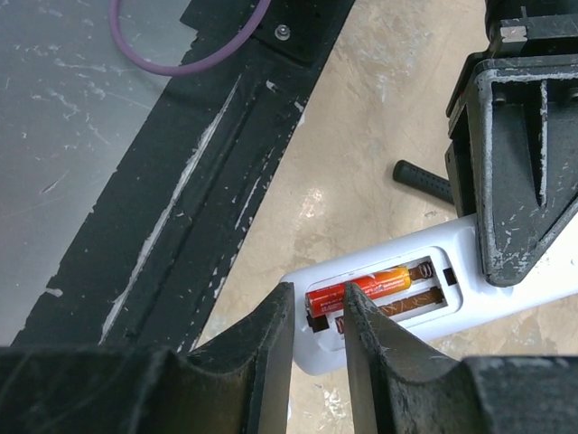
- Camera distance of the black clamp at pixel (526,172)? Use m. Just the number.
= 0.147
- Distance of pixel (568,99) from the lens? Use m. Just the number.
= 0.145
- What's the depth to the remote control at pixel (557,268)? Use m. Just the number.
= 0.145
